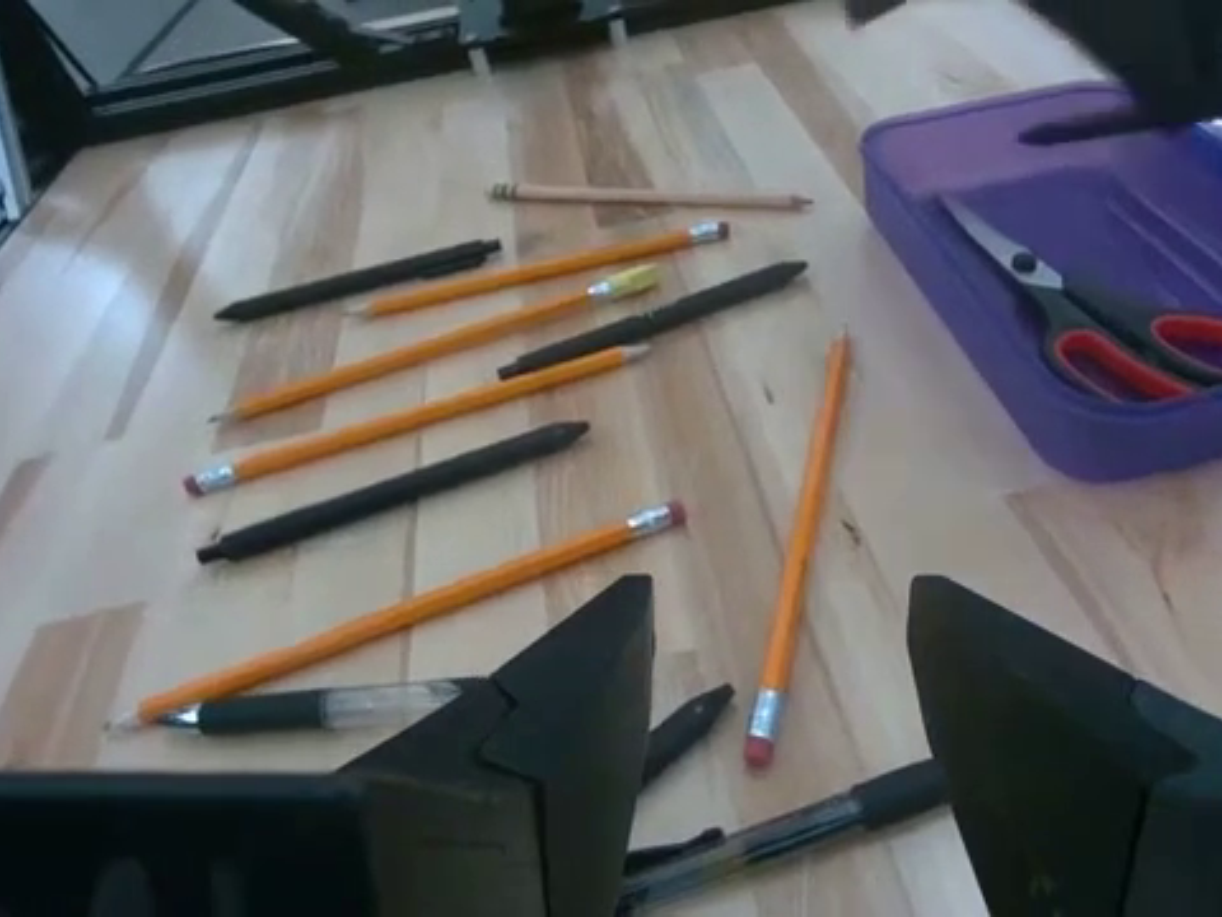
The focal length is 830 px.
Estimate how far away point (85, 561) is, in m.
0.299
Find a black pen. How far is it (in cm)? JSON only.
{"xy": [762, 281], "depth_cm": 36.7}
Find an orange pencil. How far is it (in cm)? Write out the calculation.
Position in the image: (518, 571)
Edge pixels: (110, 726), (684, 508)
Span in the image = sqrt((684 - 110)^2 + (726 - 508)^2) = 614 px
Actual span: about 18.7 cm
Depth = focal length * actual span / span in the image = 830 * 18.7 / 614 = 25.3 cm
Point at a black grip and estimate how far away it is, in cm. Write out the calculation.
Position in the image: (281, 711)
Edge pixels: (199, 717), (321, 709)
Span in the image = sqrt((321 - 199)^2 + (717 - 709)^2) = 122 px
Actual span: about 3.7 cm
Depth = focal length * actual span / span in the image = 830 * 3.7 / 122 = 25.2 cm
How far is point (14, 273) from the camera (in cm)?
47.1
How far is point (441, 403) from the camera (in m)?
0.332
